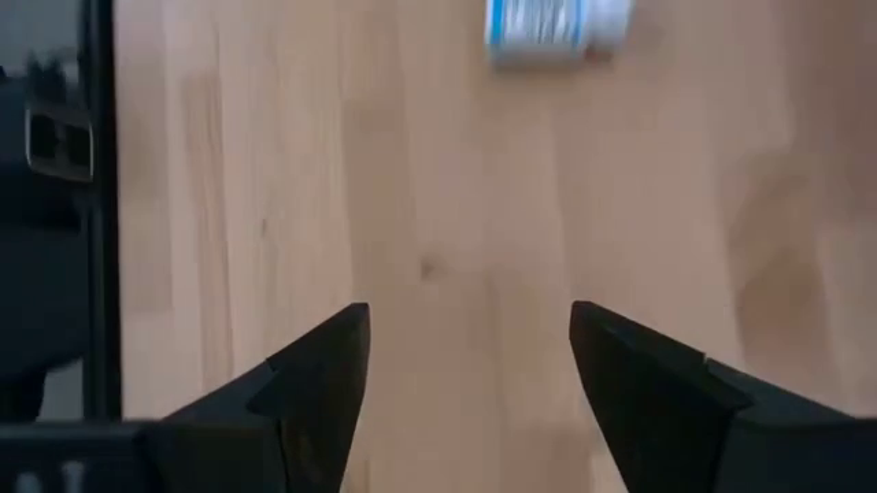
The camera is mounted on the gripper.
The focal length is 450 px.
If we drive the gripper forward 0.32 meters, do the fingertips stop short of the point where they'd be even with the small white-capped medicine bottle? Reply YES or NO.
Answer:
NO
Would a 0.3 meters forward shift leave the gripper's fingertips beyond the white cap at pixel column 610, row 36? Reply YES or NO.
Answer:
YES
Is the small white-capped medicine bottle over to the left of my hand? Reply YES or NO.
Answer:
NO
